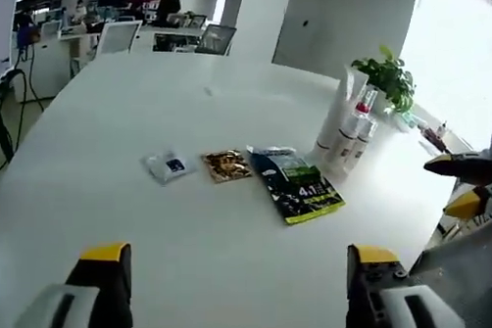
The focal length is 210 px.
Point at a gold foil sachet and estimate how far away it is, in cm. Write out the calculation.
Pixel: (225, 164)
Endpoints: (207, 169), (246, 161)
Apparent size = sqrt((246 - 207)^2 + (169 - 161)^2) = 40 px
Actual size: about 6.3 cm
Depth = focal length * actual size / apparent size = 210 * 6.3 / 40 = 33.1 cm
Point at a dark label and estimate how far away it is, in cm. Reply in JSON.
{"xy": [175, 165], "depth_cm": 28.5}
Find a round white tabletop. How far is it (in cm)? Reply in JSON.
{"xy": [121, 116], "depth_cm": 36.0}
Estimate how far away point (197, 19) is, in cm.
317.8
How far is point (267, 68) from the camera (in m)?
1.006
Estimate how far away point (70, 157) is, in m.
0.239
